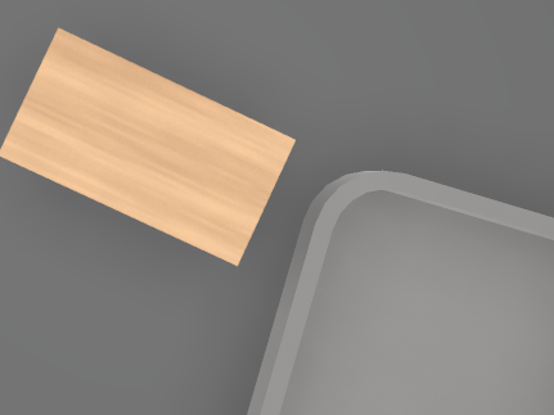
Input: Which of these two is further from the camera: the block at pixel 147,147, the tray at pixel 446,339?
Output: The tray
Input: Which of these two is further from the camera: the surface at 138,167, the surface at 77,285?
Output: The surface at 77,285
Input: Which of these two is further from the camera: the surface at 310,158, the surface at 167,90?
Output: The surface at 310,158
